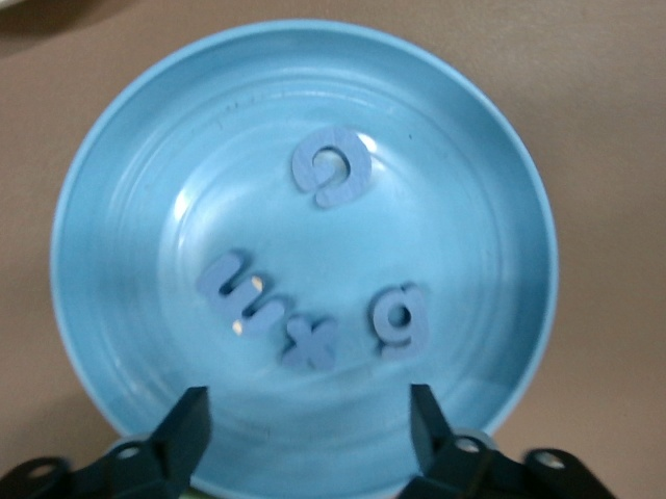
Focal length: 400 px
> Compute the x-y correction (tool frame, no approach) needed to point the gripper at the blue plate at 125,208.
Left by 76 mm, up by 77 mm
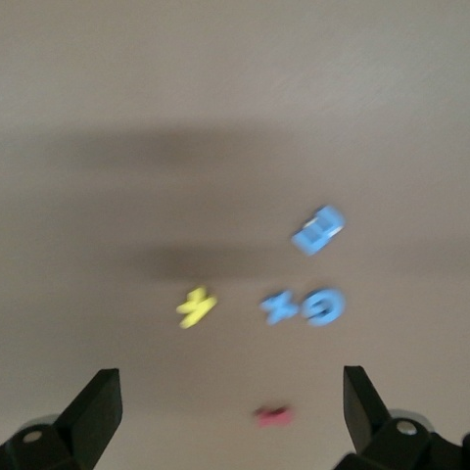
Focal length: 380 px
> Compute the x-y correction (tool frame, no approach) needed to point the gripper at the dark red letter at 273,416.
Right by 29 mm, down by 142 mm
